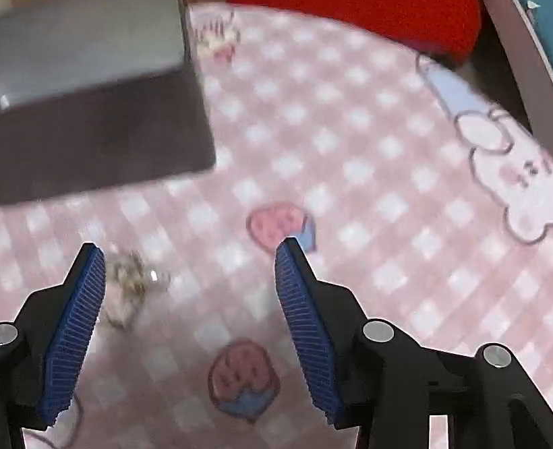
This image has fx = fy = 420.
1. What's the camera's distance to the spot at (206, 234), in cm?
19
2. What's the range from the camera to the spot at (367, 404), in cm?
7
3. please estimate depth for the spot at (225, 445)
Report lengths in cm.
14
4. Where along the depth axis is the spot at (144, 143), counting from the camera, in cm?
17
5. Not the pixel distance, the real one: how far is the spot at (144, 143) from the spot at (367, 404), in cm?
14
